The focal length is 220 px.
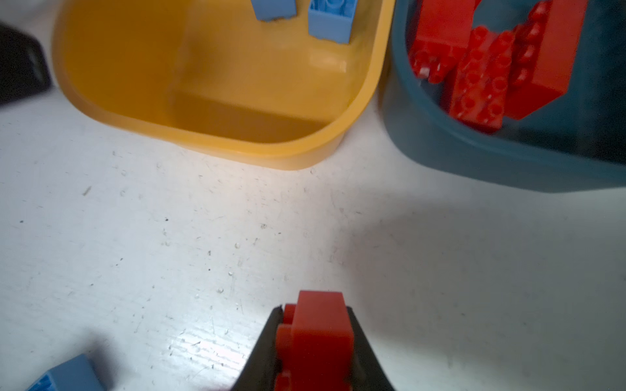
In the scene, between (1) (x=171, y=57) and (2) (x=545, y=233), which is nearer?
(2) (x=545, y=233)

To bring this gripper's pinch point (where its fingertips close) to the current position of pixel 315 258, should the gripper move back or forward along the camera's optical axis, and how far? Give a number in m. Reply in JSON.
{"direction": "forward", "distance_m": 0.053}

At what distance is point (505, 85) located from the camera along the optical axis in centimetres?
13.3

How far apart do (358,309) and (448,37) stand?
0.167 m

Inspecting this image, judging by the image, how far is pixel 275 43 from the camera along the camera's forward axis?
17.3 cm

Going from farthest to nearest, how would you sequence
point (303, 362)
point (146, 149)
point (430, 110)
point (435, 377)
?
1. point (146, 149)
2. point (435, 377)
3. point (430, 110)
4. point (303, 362)

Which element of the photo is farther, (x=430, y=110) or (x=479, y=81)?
(x=479, y=81)

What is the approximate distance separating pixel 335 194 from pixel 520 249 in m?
0.124

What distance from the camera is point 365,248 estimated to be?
0.483ft

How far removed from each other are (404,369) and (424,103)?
0.143 metres

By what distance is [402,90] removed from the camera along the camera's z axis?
0.098 metres

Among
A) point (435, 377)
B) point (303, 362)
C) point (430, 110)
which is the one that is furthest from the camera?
point (435, 377)

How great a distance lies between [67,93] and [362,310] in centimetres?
19.0

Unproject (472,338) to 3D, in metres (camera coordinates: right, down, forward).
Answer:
(0.099, 0.084, 0.135)

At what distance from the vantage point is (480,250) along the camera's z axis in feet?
0.470

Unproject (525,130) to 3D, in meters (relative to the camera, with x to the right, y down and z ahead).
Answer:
(0.148, -0.040, 0.151)

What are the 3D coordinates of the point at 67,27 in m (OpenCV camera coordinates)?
(-0.124, -0.078, 0.111)

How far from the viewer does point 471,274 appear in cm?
14.1

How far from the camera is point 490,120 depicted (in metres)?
0.133

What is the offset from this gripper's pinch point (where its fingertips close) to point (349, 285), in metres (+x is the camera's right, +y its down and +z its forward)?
(0.025, 0.007, 0.049)

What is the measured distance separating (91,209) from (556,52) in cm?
32.0

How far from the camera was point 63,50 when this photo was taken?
0.108 meters

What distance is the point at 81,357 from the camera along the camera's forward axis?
13.8 centimetres

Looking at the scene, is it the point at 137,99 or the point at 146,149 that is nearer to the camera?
the point at 137,99

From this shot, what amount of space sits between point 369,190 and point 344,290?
0.214ft

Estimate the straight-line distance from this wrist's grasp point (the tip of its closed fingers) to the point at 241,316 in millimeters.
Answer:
72

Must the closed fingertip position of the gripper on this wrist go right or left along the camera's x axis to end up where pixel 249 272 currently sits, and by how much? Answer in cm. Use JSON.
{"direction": "left", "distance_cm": 4.1}
